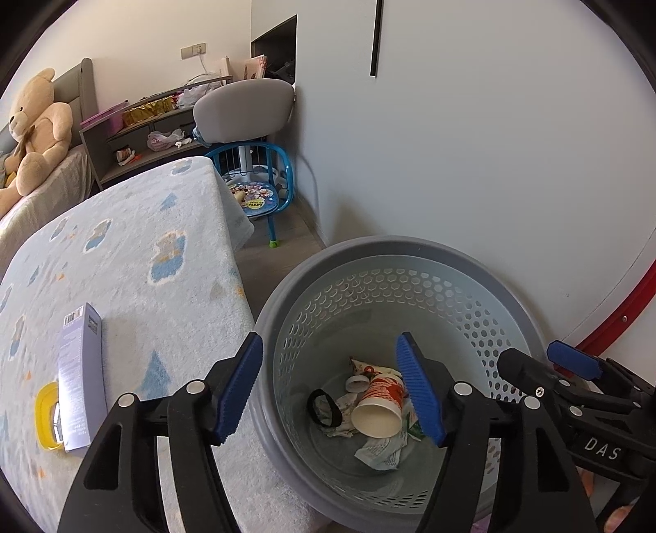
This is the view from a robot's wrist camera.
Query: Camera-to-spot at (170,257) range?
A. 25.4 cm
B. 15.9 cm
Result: A
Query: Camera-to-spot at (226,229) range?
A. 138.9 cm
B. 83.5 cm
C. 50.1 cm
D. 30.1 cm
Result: D
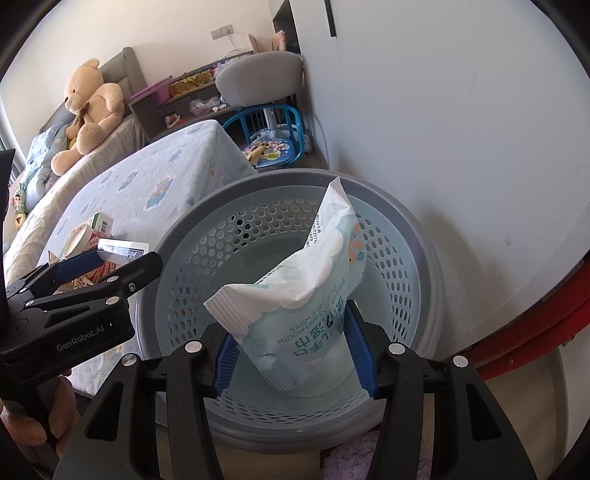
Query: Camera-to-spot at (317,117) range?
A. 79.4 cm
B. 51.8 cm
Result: A
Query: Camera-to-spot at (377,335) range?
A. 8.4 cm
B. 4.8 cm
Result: A
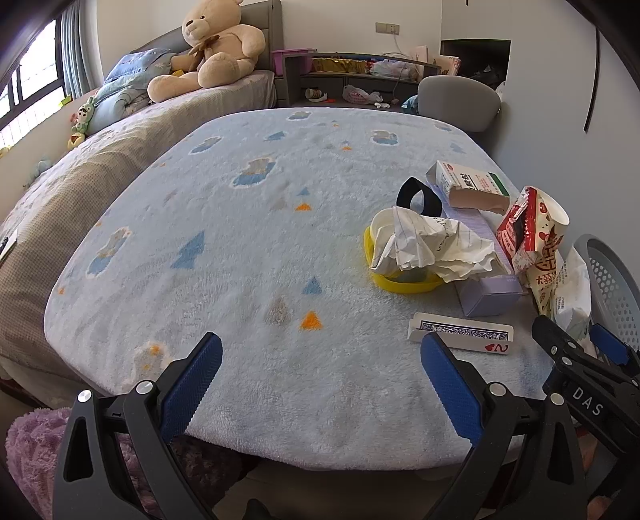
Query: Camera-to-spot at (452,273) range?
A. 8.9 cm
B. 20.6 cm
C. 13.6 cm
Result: C
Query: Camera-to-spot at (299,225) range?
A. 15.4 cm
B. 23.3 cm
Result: B
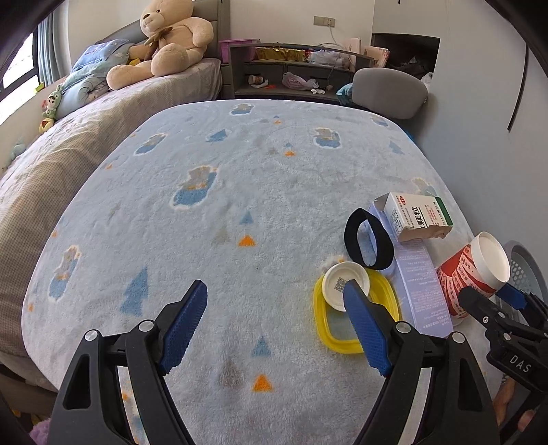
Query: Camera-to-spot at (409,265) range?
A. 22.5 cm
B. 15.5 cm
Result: B
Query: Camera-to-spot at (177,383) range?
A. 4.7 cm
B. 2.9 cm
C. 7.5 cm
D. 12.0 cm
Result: D
